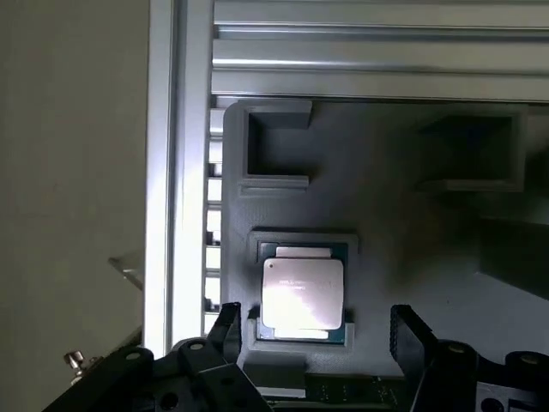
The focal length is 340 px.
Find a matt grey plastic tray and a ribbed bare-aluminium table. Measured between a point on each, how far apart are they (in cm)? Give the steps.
Matt grey plastic tray: at (412, 214), depth ~ 18.1 cm
Ribbed bare-aluminium table: at (343, 52), depth ~ 18.6 cm
Offset across the image ~ 9.6 cm
Depth offset = 18.6 - 18.1 = 0.5 cm
Total distance = sqrt(offset across the image**2 + depth offset**2) = sqrt(9.6**2 + 0.5**2) = 9.6 cm
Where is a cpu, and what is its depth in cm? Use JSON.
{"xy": [301, 292], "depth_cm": 17.1}
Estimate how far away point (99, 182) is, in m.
1.040
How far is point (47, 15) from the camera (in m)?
1.032
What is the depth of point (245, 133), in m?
0.147
